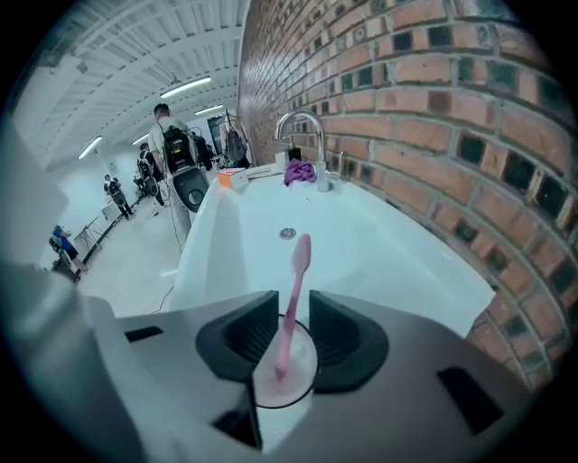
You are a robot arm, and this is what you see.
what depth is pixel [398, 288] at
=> 16.7 centimeters.
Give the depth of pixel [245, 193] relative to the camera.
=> 58.1 centimeters.
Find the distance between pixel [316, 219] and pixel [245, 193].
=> 37.3 centimeters.
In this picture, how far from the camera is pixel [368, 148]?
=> 29.5 centimeters.
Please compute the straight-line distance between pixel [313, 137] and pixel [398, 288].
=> 58.6 centimeters.
